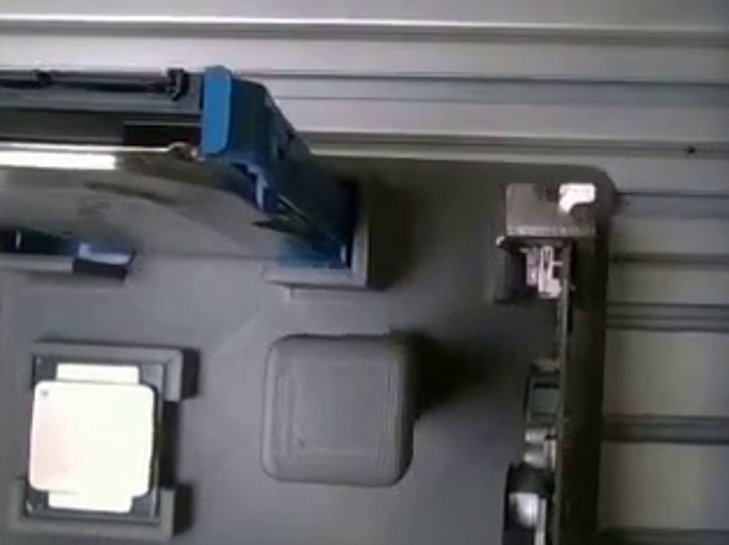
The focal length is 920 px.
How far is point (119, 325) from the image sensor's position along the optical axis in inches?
13.21

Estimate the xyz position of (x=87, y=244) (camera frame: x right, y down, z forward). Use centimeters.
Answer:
(-9.4, -0.9, 32.2)

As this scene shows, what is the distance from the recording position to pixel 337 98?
33.7 cm

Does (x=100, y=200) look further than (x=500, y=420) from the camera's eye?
No

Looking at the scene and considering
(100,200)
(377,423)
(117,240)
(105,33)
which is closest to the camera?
(377,423)

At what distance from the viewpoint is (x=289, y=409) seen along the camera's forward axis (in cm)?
18.2

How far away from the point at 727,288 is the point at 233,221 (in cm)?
17.7

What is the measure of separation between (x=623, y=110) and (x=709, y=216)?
49 mm

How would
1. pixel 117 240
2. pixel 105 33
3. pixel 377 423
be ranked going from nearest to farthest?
pixel 377 423, pixel 117 240, pixel 105 33

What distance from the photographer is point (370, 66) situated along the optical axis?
336mm

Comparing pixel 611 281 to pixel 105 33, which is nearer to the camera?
pixel 611 281

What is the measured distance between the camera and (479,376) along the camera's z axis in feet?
1.041

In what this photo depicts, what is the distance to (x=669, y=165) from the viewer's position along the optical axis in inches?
12.52

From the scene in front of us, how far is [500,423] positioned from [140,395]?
123 mm

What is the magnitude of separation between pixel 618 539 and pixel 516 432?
0.172 ft

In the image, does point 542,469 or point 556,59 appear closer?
point 542,469

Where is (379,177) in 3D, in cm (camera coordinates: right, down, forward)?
(0.6, -3.4, 32.8)

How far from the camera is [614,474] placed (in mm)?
313

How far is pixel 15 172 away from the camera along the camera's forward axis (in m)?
0.193

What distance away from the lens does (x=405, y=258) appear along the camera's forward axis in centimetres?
32.3

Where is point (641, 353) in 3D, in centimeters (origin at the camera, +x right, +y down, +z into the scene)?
(9.8, 2.9, 31.5)

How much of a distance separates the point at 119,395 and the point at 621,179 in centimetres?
19.0

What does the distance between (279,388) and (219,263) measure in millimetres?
156
